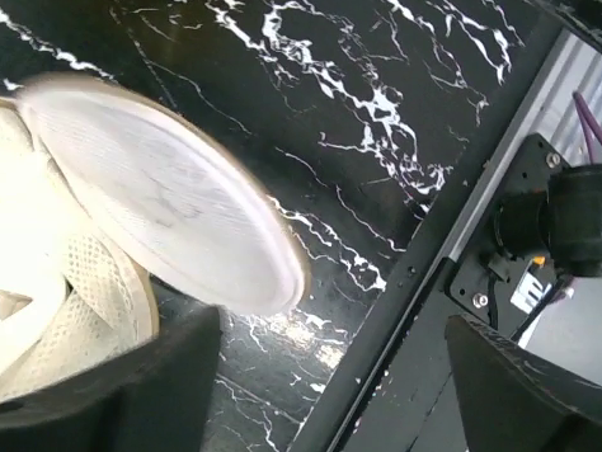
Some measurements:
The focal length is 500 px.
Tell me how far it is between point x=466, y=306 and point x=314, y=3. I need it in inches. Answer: 12.0 in or so.
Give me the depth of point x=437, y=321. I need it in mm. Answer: Estimated at 451 mm.
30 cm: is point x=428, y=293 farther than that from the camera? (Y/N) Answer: Y
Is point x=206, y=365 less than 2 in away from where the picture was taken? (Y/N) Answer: N
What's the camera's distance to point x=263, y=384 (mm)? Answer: Looks like 397 mm.
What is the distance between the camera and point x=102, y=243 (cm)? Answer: I'd estimate 30.8 cm.
